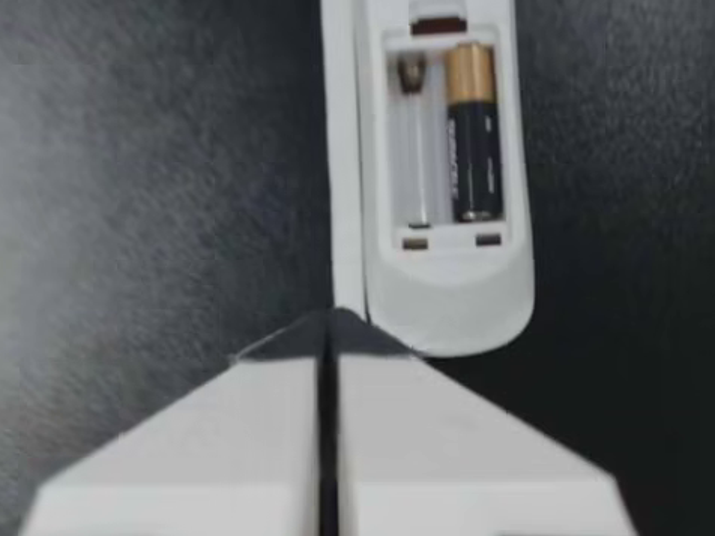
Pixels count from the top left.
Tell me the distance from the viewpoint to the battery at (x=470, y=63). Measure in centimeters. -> about 26.3 centimeters
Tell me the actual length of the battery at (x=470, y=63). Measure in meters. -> about 0.049 meters
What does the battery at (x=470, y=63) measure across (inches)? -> about 0.5 inches
